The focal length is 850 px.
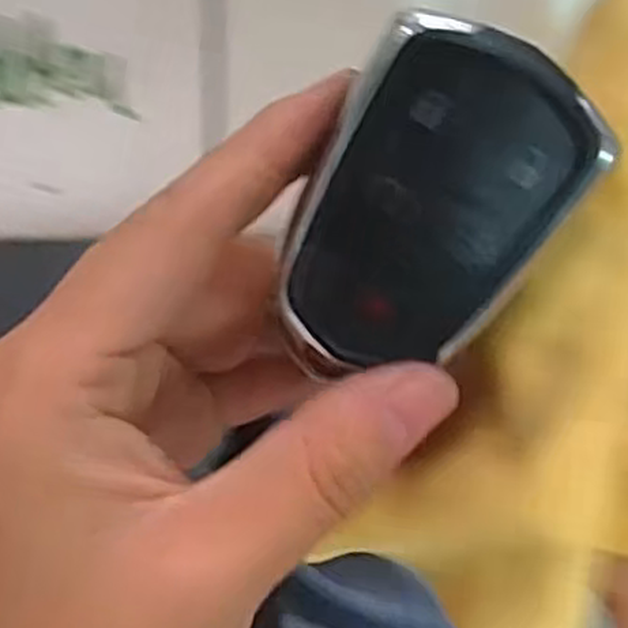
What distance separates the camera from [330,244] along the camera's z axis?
0.14 meters

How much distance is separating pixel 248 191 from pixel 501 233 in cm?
4.2

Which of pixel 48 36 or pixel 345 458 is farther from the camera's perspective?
pixel 48 36

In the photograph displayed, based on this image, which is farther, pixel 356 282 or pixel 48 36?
pixel 48 36

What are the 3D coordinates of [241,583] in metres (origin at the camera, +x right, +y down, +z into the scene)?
(-0.012, 0.043, 0.139)

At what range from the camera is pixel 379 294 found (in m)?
0.14

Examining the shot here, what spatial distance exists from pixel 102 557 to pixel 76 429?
20 mm

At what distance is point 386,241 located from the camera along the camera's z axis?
141 mm

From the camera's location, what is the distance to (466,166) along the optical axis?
5.42 inches

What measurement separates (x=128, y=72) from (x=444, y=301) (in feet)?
0.31

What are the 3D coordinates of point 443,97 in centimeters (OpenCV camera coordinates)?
(2.1, -3.5, 13.4)

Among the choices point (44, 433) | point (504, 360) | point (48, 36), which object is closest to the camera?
point (44, 433)

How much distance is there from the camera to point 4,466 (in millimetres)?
131

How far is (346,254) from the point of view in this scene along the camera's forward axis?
0.14 metres

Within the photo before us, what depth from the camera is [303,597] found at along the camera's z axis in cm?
33.1

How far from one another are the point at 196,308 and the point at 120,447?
28 mm

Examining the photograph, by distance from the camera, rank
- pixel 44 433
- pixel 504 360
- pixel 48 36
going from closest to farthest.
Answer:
pixel 44 433 < pixel 504 360 < pixel 48 36

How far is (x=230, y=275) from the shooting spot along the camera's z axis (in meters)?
0.15

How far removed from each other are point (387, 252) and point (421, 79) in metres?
0.03

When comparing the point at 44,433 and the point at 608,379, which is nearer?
the point at 44,433

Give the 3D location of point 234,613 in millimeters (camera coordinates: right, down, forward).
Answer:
(-13, 48, 141)

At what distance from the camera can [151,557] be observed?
0.14 m
